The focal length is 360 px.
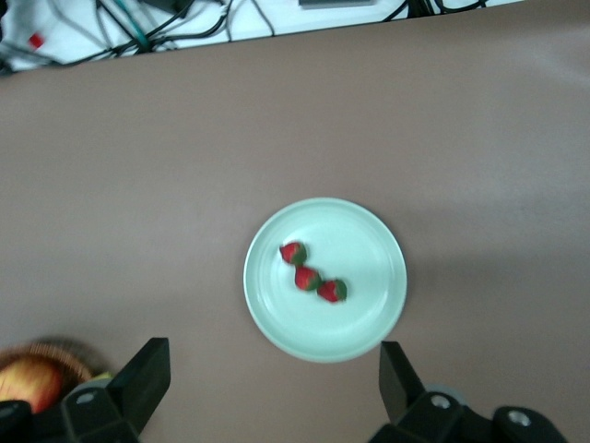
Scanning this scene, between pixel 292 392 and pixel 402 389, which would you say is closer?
pixel 402 389

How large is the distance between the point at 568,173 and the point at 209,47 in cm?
48.7

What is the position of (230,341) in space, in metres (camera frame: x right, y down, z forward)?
(-0.089, 0.153, 0.472)

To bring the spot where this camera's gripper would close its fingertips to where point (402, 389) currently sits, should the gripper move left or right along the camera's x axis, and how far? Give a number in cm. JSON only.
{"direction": "right", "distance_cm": 4.4}

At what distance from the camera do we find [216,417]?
1.553ft

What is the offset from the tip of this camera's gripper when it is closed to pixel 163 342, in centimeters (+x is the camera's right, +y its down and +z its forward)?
(-4.5, -1.4, -1.9)

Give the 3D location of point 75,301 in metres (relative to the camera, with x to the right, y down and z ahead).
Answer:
(-0.306, 0.104, 0.487)

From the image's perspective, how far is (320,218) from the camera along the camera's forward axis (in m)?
0.456

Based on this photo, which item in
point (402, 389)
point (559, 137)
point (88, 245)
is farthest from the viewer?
point (88, 245)

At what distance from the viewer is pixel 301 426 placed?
0.465 meters

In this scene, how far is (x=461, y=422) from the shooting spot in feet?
0.320

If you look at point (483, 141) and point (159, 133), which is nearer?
point (483, 141)

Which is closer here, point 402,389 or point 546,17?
point 402,389

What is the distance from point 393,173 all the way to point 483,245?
146mm

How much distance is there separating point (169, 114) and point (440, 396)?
47.3cm

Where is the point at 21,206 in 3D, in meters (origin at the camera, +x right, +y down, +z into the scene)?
(-0.384, -0.027, 0.492)

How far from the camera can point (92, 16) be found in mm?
487

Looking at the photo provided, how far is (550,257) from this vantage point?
44.2 centimetres

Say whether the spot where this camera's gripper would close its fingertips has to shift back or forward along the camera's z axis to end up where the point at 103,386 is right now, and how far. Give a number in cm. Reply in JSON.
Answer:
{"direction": "back", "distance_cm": 5.1}

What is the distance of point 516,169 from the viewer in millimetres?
445

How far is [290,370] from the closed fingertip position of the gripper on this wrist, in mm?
327

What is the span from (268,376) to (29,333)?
0.337m

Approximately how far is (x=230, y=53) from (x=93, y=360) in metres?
0.454

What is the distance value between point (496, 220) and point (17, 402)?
0.480 metres

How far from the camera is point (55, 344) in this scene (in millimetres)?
488

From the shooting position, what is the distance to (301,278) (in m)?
0.436

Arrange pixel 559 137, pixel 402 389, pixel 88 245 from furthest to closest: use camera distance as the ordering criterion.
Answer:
pixel 88 245 → pixel 559 137 → pixel 402 389
